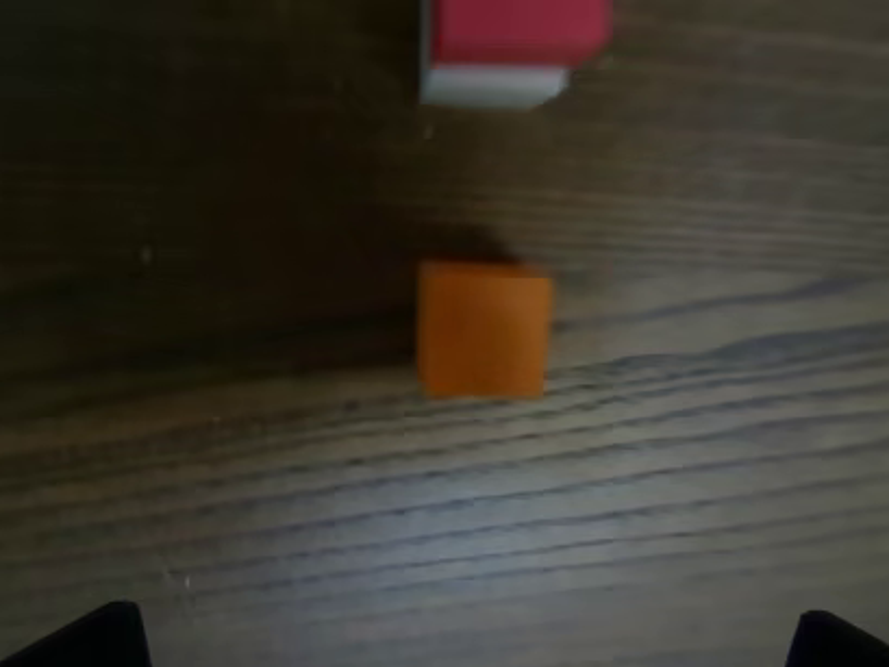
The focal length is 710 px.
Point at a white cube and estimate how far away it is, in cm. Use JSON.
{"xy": [492, 90], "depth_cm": 14.1}
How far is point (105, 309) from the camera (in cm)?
15.8
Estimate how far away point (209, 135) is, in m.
0.152
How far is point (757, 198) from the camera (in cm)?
17.1
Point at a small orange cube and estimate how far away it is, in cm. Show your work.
Pixel: (485, 333)
Opposite edges: (418, 328), (549, 332)
Size in the image = sqrt((549 - 418)^2 + (332 - 328)^2) = 131 px
Real size ≈ 2.7 cm
Depth = focal length * real size / size in the image = 710 * 2.7 / 131 = 14.6 cm
